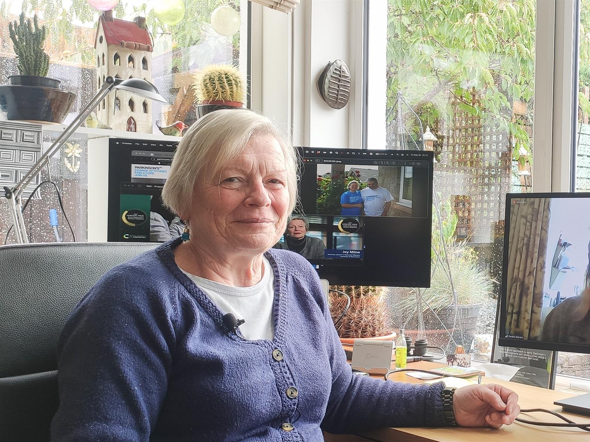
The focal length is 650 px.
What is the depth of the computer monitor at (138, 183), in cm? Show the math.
Edge pixels: (143, 139), (140, 242)
Physical size ≈ 30.0 cm
Size in pixels = sqrt((143 - 140)^2 + (242 - 139)^2) = 103 px
Depth = focal length * physical size / size in pixels = 650 * 30.0 / 103 = 189.3 cm
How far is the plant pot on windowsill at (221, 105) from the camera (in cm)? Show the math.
Edge pixels: (195, 115), (243, 103)
Physical size ≈ 17.0 cm
Size in pixels = sqrt((243 - 195)^2 + (115 - 103)^2) = 49 px
Depth = focal length * physical size / size in pixels = 650 * 17.0 / 49 = 225.5 cm
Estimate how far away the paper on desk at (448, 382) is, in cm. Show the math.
Edge pixels: (426, 380), (472, 384)
Physical size ≈ 11.5 cm
Size in pixels = sqrt((472 - 426)^2 + (384 - 380)^2) = 46 px
Depth = focal length * physical size / size in pixels = 650 * 11.5 / 46 = 162.5 cm
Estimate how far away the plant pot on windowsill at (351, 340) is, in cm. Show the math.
Edge pixels: (341, 342), (396, 335)
Physical size ≈ 17.4 cm
Size in pixels = sqrt((396 - 341)^2 + (342 - 335)^2) = 55 px
Depth = focal length * physical size / size in pixels = 650 * 17.4 / 55 = 205.6 cm
